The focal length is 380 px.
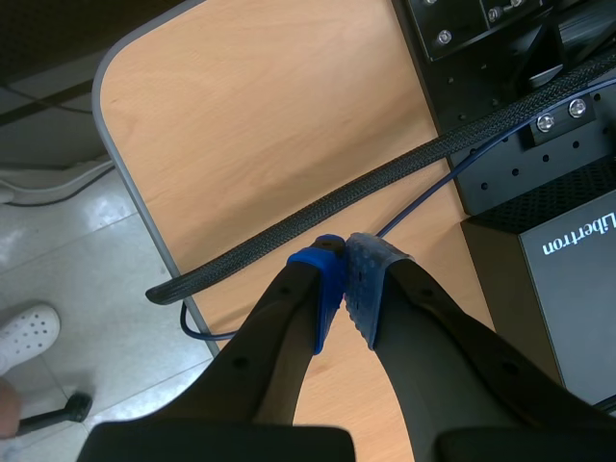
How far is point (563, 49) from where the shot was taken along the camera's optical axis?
0.254m

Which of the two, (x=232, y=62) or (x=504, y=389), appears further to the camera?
(x=232, y=62)

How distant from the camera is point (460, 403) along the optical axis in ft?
0.232

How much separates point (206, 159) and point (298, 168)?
0.236ft

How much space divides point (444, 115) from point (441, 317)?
26.4 centimetres

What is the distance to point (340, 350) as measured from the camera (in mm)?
323

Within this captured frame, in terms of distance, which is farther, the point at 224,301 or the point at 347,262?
the point at 224,301

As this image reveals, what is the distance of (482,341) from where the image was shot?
0.073 m

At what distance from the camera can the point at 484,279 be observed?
0.321 m

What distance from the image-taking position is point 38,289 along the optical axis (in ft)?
3.161

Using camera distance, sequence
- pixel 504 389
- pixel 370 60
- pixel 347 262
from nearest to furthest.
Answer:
pixel 504 389 → pixel 347 262 → pixel 370 60

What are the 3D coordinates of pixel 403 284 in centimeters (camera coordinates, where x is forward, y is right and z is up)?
(9.4, 2.3, -1.2)

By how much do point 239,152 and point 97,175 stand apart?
31.88 inches

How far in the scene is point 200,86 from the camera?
285mm

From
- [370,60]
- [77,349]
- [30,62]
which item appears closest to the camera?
[370,60]

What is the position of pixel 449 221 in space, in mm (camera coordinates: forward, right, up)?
(322, 118, 14)

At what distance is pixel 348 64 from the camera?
0.972 ft

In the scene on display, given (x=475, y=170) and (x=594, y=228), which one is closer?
(x=594, y=228)

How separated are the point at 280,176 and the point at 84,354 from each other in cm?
98.1

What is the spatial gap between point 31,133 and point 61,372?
0.707 meters

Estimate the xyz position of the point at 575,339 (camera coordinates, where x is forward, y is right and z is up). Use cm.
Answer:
(26.7, 18.8, -7.3)

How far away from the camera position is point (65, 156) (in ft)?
2.656

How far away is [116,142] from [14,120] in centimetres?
36.6
